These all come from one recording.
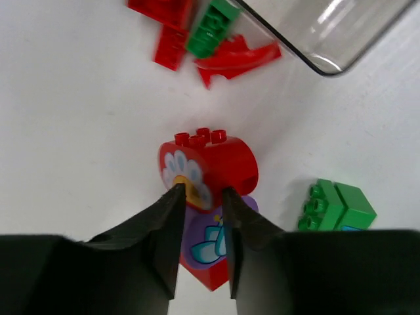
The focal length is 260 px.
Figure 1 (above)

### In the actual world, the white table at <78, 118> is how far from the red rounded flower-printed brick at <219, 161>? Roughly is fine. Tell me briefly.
Around 13 centimeters, point to point.

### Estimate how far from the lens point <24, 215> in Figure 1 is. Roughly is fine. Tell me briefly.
26 centimeters.

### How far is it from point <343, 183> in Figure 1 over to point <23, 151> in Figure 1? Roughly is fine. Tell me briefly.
~26 centimeters

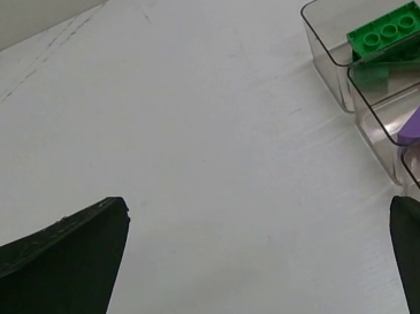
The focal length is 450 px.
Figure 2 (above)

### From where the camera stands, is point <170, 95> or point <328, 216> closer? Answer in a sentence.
Point <328, 216> is closer.

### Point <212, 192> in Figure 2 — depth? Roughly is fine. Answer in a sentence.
Point <212, 192> in Figure 2 sits about 37 centimeters away.

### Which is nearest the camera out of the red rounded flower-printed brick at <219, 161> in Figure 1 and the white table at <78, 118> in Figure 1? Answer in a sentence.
The red rounded flower-printed brick is closer.

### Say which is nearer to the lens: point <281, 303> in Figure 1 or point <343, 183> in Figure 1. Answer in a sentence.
Point <281, 303> in Figure 1 is closest.

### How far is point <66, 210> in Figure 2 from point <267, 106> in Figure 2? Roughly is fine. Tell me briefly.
roughly 20 centimeters

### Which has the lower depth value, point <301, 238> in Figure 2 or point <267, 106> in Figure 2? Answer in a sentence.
That's point <301, 238> in Figure 2.

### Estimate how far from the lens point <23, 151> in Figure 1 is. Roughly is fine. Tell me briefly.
Roughly 22 centimeters from the viewpoint.

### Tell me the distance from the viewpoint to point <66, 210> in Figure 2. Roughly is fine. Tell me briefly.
Close to 42 centimeters.

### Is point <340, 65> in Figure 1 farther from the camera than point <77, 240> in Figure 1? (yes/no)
no

